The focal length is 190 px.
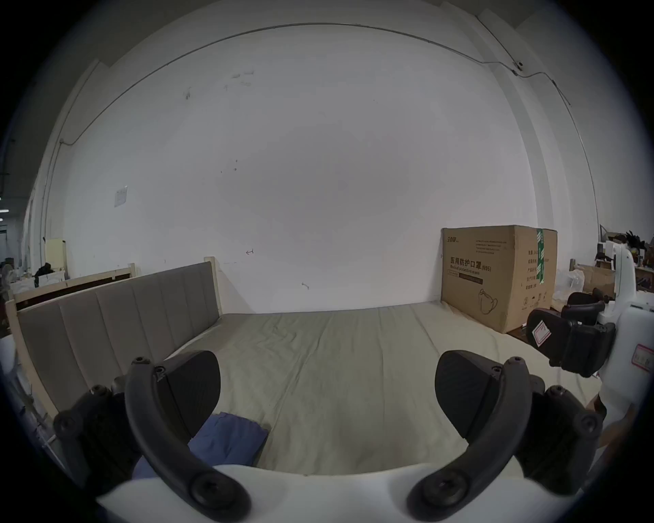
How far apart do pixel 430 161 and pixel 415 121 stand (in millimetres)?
318

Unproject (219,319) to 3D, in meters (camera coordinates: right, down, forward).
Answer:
(-0.663, 0.352, 1.041)

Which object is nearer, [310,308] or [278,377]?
[278,377]

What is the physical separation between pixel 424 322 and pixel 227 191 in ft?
4.542

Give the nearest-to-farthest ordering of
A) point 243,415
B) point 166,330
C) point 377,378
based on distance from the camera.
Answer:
point 243,415
point 377,378
point 166,330

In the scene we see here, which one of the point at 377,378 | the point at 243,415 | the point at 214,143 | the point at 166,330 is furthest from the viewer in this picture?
the point at 214,143

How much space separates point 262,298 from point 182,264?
64.9 cm

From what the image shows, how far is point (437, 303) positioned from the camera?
113.0cm

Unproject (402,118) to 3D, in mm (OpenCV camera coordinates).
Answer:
(514, -990, 1028)

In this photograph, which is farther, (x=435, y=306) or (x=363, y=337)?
(x=435, y=306)

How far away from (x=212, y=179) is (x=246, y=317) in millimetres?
937

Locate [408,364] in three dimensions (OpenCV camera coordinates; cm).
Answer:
(28.0, 35.2, 57.1)

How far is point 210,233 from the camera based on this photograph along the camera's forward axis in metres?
1.113

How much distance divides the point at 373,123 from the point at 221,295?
1516 mm

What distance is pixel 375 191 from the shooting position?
1.104 metres

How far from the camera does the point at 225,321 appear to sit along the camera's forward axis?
1014 mm

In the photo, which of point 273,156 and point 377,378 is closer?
point 377,378

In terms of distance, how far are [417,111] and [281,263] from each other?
143.7 cm

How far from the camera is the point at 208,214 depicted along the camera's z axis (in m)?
1.100

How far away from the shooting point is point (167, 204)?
1075 millimetres

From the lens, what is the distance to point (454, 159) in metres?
1.059

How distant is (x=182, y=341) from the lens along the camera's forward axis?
693 mm

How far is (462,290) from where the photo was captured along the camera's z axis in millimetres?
960
